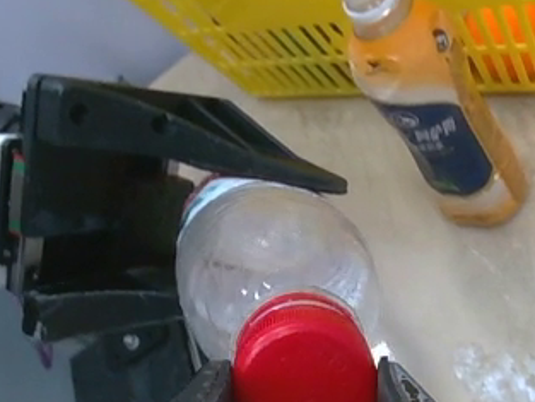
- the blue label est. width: 41 mm.
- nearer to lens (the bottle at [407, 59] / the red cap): The red cap.
